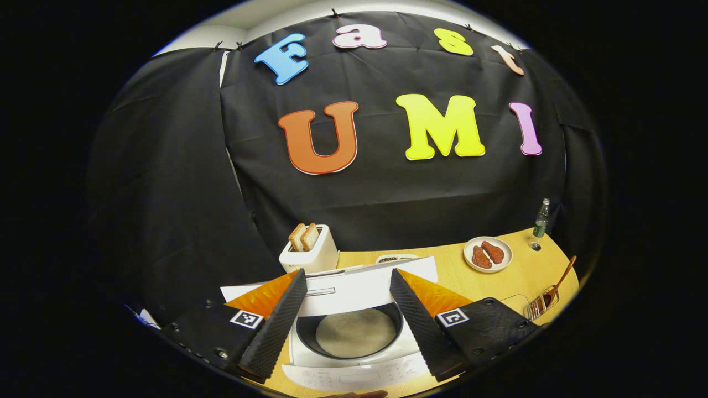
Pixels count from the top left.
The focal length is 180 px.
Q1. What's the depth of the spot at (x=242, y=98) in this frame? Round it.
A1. 0.52m.

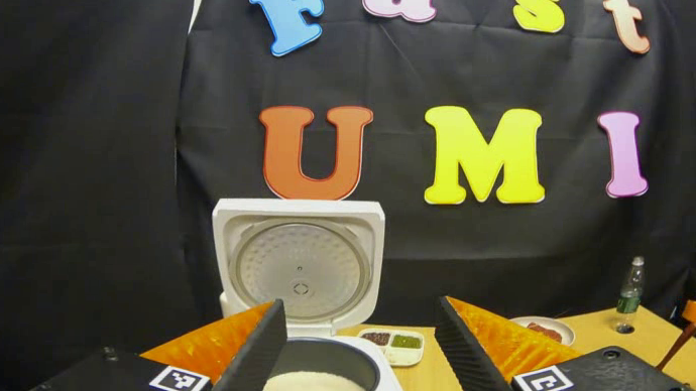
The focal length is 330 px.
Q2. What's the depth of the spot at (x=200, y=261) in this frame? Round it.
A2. 0.87m.

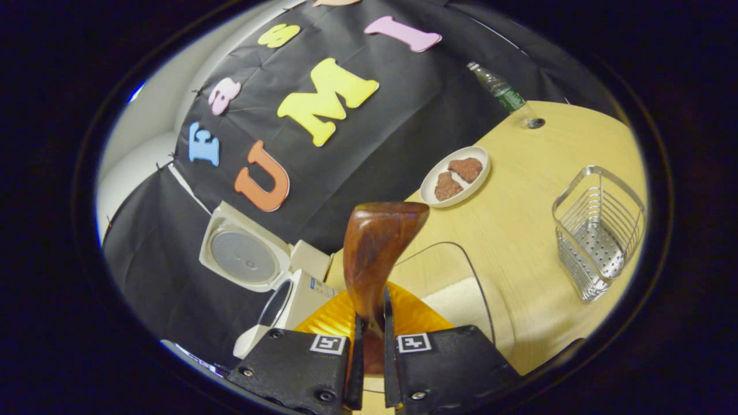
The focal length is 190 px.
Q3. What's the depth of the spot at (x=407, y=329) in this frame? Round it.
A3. 0.08m.

